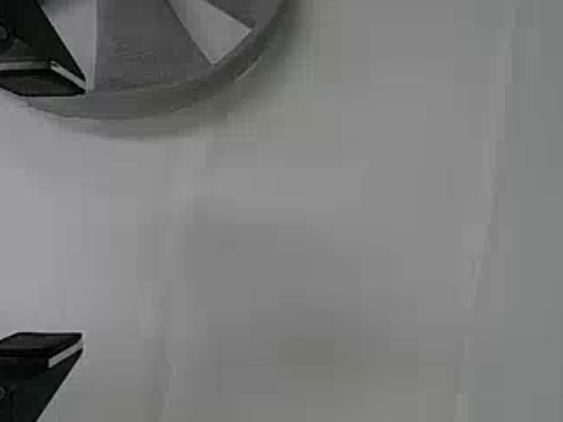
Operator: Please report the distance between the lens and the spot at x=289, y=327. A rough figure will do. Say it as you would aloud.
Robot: thirty-three centimetres
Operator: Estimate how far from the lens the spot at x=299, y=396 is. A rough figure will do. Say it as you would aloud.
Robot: thirty-three centimetres
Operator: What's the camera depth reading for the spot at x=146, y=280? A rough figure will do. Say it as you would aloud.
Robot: thirty centimetres
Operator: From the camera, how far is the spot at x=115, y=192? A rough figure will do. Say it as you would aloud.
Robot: twenty-nine centimetres
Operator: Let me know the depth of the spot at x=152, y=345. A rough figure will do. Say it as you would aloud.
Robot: thirty centimetres
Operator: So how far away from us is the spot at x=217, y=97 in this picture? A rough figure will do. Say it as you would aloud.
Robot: thirty-two centimetres
